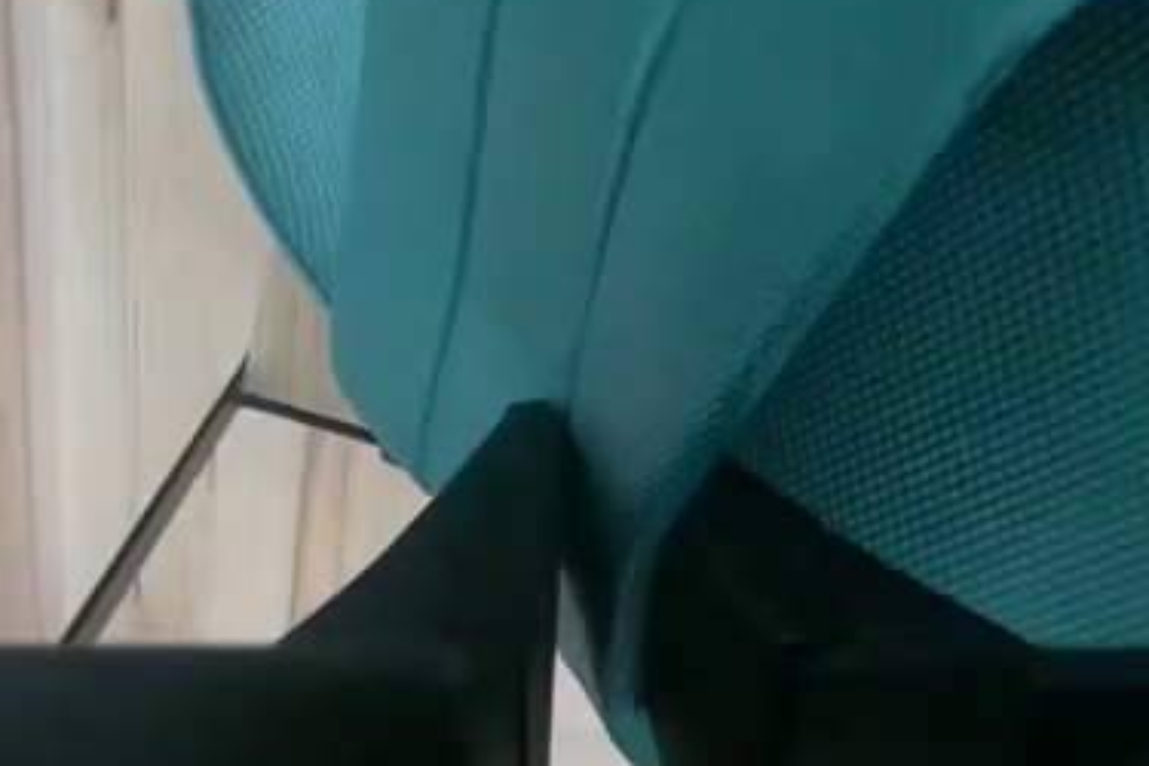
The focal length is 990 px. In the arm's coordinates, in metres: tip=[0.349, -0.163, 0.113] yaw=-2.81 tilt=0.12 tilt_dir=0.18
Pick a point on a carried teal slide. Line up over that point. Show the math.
Carried teal slide: pixel (798, 139)
Going straight down, the gripper lands at: (600, 175)
Gap right in the image ≈ 0.017 m
Gap up in the image ≈ 0.037 m
Image right, in the arm's axes = (cos(yaw), sin(yaw)) = (cos(-2.81), sin(-2.81)) = (-0.946, -0.326)
Image up, in the arm's axes = (-sin(yaw), cos(yaw)) = (0.326, -0.946)
Move = gap right × image right + gap up × image up = 0.017 × (-0.946, -0.326) + 0.037 × (0.326, -0.946) = (-0.004, -0.041) m
New position = tip + move = (0.349, -0.163) + (-0.004, -0.041) = (0.345, -0.204) m
Length of the move = √((-0.004)² + (-0.041)²) = 0.041 m
Lined up to begin with (within 0.02 m)? 0.041 ≥ 0.02, so no
